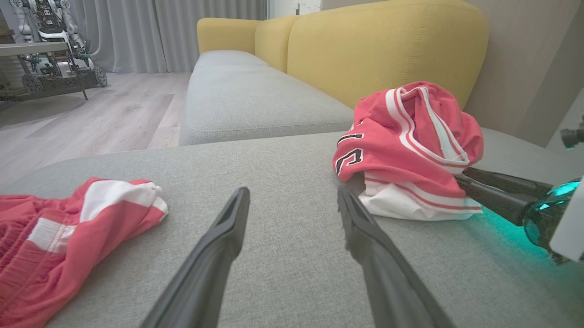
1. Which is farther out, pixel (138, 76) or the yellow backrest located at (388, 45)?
pixel (138, 76)
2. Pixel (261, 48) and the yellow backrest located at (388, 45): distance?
1.85 m
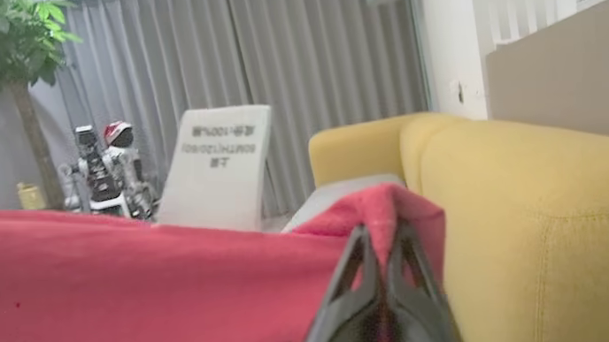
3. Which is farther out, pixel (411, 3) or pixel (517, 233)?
pixel (411, 3)
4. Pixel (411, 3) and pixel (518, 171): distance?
3.24 m
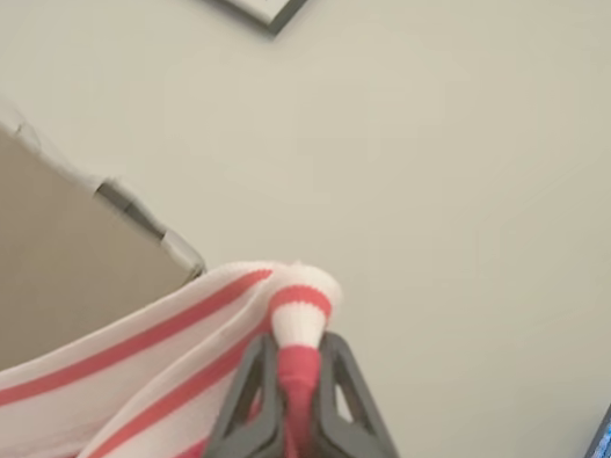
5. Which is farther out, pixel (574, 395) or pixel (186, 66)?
pixel (186, 66)
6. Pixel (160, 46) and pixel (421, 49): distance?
0.49 m
